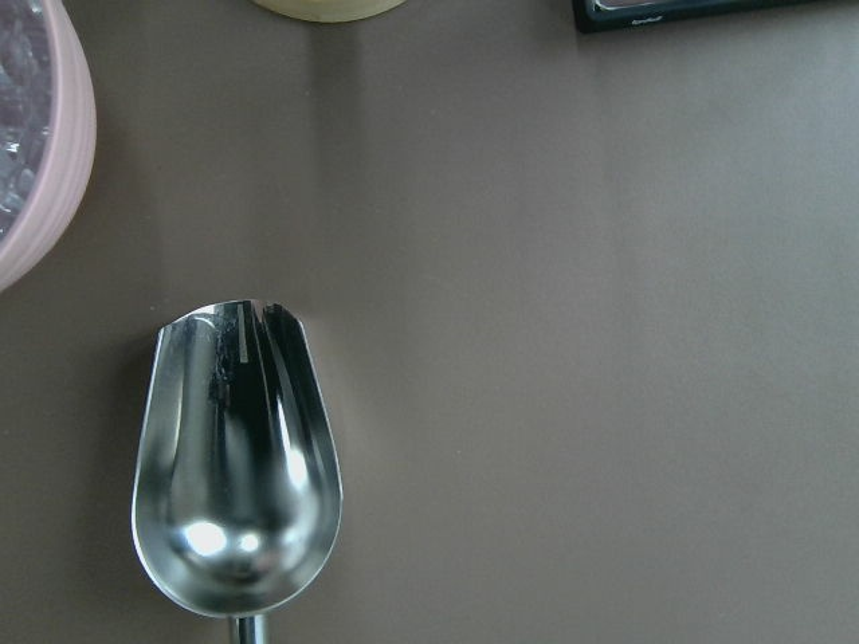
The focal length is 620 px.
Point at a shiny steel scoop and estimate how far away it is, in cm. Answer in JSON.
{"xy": [236, 502], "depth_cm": 30.9}
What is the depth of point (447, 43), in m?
0.325
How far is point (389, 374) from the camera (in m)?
0.330
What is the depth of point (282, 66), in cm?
32.2
